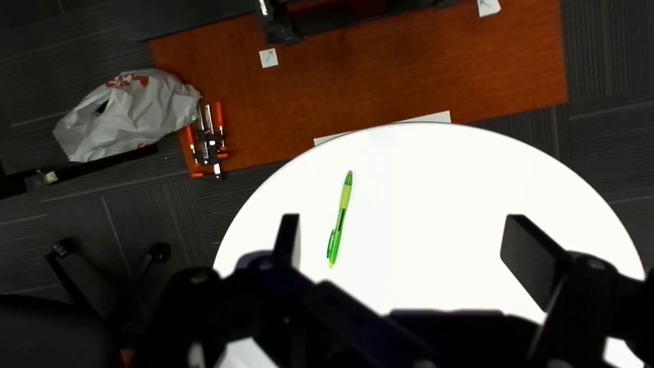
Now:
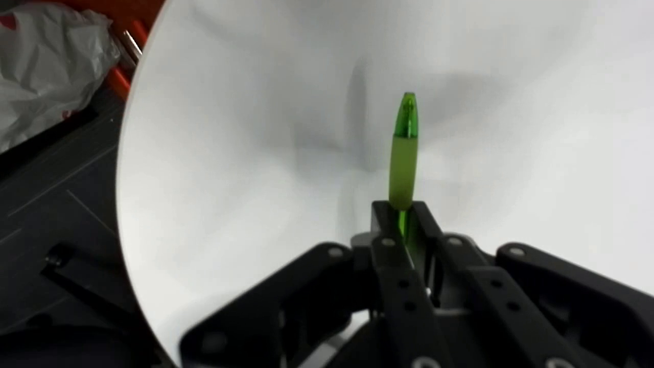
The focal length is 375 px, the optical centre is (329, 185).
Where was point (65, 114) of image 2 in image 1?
[140, 145]
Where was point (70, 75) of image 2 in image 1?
[161, 123]
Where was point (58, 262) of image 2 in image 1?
[62, 253]
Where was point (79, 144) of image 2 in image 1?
[132, 167]
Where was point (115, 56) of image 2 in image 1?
[193, 118]
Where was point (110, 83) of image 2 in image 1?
[177, 133]
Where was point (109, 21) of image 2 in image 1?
[200, 96]
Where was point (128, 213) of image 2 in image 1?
[236, 227]
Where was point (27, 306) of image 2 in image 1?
[8, 282]
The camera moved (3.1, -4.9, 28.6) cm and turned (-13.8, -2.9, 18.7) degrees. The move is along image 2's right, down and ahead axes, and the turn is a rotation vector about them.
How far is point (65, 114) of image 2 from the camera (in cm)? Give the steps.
Same point in image 1: (140, 145)
Lens distortion: small
Corrected for the turn = (140, 145) rotated by (13.8, 2.9, -18.7) degrees = (139, 116)
Disparity in x = 139 - 65 = 74 px
Pixels from centre = 139 - 329 = -190 px
Depth = (focal length × move right - pixels from centre × move ahead) / disparity = (375 × 3.1 - (-190) × 28.6) / 74 = (1162.5 - (-5434)) / 74 = 6596.5 / 74 = 89.1 cm
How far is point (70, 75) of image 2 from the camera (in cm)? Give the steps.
Same point in image 1: (161, 123)
Lens distortion: small
Corrected for the turn = (161, 123) rotated by (13.8, 2.9, -18.7) degrees = (149, 87)
Disparity in x = 149 - 70 = 79 px
Pixels from centre = 149 - 329 = -180 px
Depth = (focal length × move right - pixels from centre × move ahead) / disparity = (375 × 3.1 - (-180) × 28.6) / 79 = (1162.5 - (-5148)) / 79 = 6310.5 / 79 = 79.9 cm
